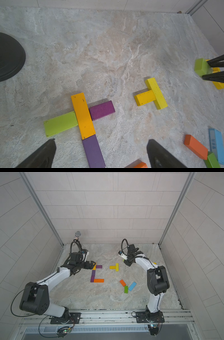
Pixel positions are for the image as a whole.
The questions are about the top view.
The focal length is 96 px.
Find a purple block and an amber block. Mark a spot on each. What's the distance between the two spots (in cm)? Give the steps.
Purple block: at (101, 110), depth ≈ 22.0 cm
Amber block: at (82, 115), depth ≈ 20.5 cm
Gap across the image ≈ 4.2 cm
Depth gap = 22.0 − 20.5 = 1.5 cm
Straight-line distance = √(gap across the image² + depth gap²) = √(4.2² + 1.5²) = 4.5 cm
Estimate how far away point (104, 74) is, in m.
0.268
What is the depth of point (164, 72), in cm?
33.7
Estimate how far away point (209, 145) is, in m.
0.285
